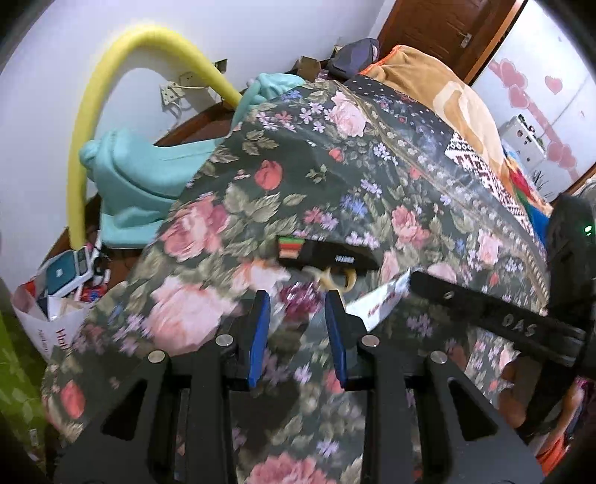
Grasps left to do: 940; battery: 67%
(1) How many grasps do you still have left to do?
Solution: 940 grasps
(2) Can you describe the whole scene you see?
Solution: A surface draped in a dark cover with pink and red flowers fills most of the view, with a few small items lying on it and black gripper jaws in front. A curved yellow tube and a teal object stand by the white wall on the left, next to a container of odds and ends. Toward the back there are an orange-tan cloth, a brown door and a white surface decorated with pink hearts, while another black robotic arm reaches in from the right.
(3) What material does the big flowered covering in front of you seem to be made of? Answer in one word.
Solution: Fabric
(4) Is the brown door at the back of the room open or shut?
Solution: It looks shut.
(5) Of the spot near (327, 254) and the quilt near (335, 167), which lies nearer to the camera?
Solution: The spot near (327, 254).
(6) How far off is the quilt near (335, 167) from the spot near (327, 254), in inches?
Solution: Approx. 3.6 inches.
(7) How far back from the lens is the tube near (380, 303), in inches?
Solution: Approx. 6.5 inches.
